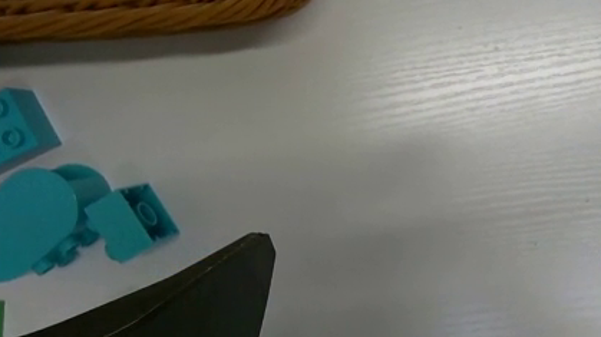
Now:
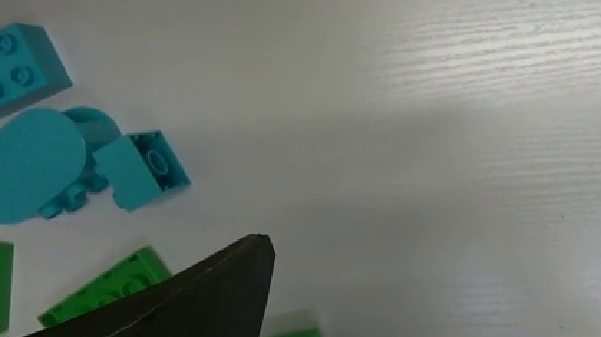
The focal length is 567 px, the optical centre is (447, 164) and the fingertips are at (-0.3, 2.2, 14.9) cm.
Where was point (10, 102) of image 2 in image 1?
[2, 163]
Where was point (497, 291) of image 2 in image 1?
[478, 319]
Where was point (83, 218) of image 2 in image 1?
[75, 272]
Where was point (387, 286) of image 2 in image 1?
[374, 318]
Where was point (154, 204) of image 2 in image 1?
[145, 254]
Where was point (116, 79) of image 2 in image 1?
[105, 137]
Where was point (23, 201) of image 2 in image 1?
[16, 258]
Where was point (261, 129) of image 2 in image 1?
[247, 177]
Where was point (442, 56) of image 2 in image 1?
[414, 100]
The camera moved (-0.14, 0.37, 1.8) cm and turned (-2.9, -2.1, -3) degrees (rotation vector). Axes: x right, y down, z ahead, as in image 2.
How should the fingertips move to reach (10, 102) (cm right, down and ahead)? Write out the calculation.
In image 1: (2, 163)
Lens distortion: small
Corrected for the turn = (2, 163) rotated by (2.9, 2.1, 3) degrees = (35, 113)
Disparity in x = 35 - 10 = 25 px
Pixels from centre = 35 - 447 = -412 px
Depth = (focal length * move right - pixels from centre * move ahead) / disparity = (567 * (-0.14) - (-412) * 1.8) / 25 = (-79.38 - (-741.6)) / 25 = 662.22 / 25 = 26.5 cm
Right of the camera: about -20.8 cm
Down from the camera: about -3.0 cm
From the fingertips = (right, down, depth) - fingertips = (-20.8, -3.0, 26.5) - (-0.3, 2.2, 14.9) = (-20.5, -5.2, 11.6) cm
Is that point where the fingertips would close? no
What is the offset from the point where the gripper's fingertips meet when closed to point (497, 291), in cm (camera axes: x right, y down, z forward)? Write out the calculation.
In image 1: (478, 319)
Lens distortion: small
Corrected for the turn = (478, 319) rotated by (2.9, 2.1, 3) degrees = (491, 291)
Disparity in x = 491 - 497 = -6 px, too small to triangulate
Depth by eye: about 29.4 cm
Right of the camera = (x - centre x) * depth / focal length = (497 - 447) * 29.4 / 567 = 2.6 cm
Down from the camera = (y - centre y) * depth / focal length = (291 - 164) * 29.4 / 567 = 6.6 cm
From the fingertips = (right, down, depth) - fingertips = (2.6, 6.6, 29.4) - (-0.3, 2.2, 14.9) = (2.9, 4.4, 14.5) cm
Is that point where the fingertips would close? no
